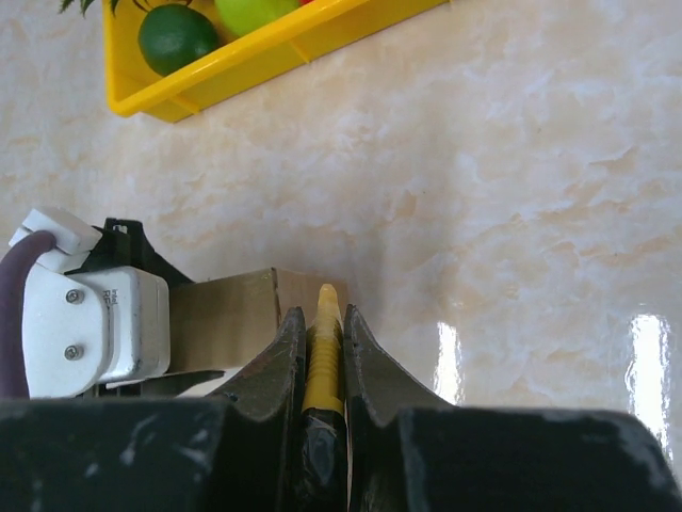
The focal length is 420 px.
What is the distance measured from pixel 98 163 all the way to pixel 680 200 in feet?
1.765

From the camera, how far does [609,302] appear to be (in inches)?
10.19

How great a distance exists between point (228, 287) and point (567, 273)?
0.214 metres

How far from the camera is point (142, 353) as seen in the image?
0.150 m

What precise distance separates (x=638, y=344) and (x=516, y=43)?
0.221 meters

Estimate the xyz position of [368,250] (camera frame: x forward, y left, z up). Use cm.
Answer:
(32.8, -2.1, 0.7)

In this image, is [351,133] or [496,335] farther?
[351,133]

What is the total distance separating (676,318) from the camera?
24.4 centimetres

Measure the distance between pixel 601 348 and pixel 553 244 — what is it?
7.1 cm

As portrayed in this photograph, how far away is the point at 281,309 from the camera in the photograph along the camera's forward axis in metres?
0.229

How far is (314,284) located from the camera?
27.7cm

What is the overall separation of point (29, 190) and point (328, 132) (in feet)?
1.383

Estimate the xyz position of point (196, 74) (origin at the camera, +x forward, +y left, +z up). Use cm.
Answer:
(34.2, 11.9, 15.3)

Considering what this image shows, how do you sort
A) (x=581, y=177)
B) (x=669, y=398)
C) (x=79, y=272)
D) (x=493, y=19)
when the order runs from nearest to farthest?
(x=79, y=272), (x=669, y=398), (x=581, y=177), (x=493, y=19)

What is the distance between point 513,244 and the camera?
285 mm

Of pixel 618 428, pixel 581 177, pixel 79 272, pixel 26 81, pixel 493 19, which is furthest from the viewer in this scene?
pixel 26 81

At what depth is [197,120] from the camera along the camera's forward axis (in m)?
0.419

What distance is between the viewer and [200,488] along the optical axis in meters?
0.033

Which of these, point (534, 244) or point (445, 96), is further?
point (445, 96)

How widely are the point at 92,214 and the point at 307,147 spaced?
0.911 ft

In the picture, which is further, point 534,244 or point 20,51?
point 20,51

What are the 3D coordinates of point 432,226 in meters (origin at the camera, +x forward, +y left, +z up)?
(0.310, -0.068, 0.024)

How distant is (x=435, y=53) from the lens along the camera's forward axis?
324 millimetres
